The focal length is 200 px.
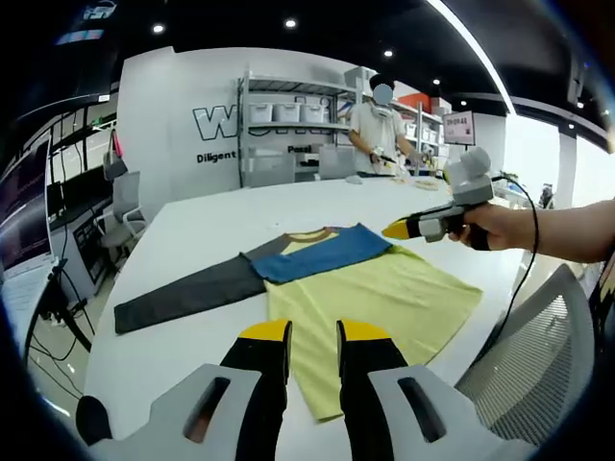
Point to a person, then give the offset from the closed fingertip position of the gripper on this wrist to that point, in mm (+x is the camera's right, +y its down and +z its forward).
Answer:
[382, 120], offset (568, -928, 1277)

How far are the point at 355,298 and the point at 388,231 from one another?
122 millimetres

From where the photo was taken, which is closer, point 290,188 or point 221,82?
point 290,188

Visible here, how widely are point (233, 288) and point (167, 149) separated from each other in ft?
8.372

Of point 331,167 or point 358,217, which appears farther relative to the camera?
point 331,167

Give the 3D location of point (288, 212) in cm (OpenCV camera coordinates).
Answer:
(-8.4, -6.0, 71.7)

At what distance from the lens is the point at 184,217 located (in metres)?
0.692

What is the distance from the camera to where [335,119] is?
9.418ft

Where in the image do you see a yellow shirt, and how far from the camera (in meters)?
[384,292], 0.330 meters

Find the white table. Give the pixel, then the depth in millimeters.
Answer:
(202, 230), 573 millimeters

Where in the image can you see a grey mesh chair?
(539, 346)

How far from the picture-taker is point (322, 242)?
1.646 ft

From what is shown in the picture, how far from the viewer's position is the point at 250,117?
189.2cm

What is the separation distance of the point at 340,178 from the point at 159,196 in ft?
7.655

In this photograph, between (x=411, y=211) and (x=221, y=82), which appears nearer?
(x=411, y=211)

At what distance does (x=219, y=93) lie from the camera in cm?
201.0

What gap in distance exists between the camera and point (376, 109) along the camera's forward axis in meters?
1.355

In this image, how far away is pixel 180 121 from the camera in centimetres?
188.7

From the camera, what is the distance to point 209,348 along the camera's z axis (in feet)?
0.715

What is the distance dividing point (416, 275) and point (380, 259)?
90 millimetres

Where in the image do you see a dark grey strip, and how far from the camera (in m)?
[183,292], 0.311 m

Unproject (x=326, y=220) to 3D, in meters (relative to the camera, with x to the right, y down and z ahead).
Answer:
(0.043, -0.030, 0.648)
